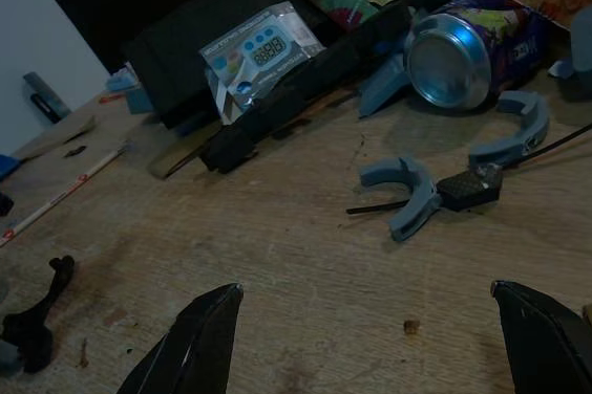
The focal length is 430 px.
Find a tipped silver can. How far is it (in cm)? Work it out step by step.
Pixel: (455, 56)
Edges: (448, 14), (448, 108)
Size in the image = 108 - 14 = 94 px
True size ≈ 5.2 cm
Depth = focal length * true size / size in the image = 430 * 5.2 / 94 = 23.8 cm
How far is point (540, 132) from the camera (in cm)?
21.5
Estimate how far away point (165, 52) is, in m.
0.407
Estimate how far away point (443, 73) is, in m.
0.252
